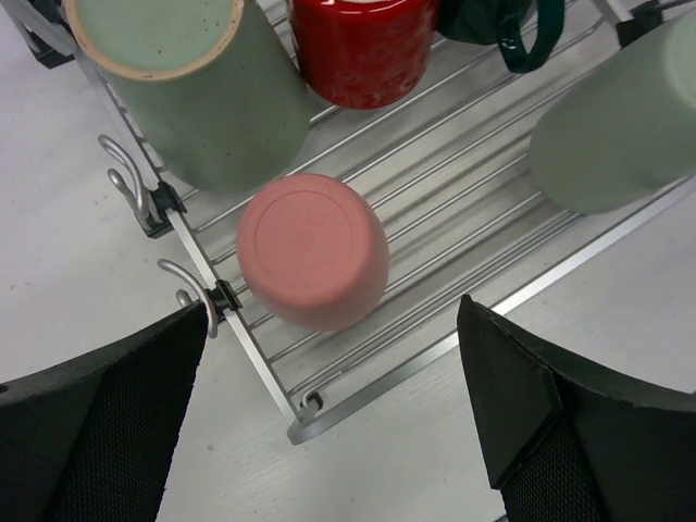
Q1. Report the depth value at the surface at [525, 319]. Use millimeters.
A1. 309 mm from the camera.

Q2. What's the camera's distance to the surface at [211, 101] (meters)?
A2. It's 0.187 m away.

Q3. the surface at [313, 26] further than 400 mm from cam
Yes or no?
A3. No

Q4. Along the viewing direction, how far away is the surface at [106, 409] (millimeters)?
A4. Its depth is about 89 mm.

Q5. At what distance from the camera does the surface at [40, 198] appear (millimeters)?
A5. Somewhere near 319 mm.

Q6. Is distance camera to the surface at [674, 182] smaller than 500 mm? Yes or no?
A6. Yes

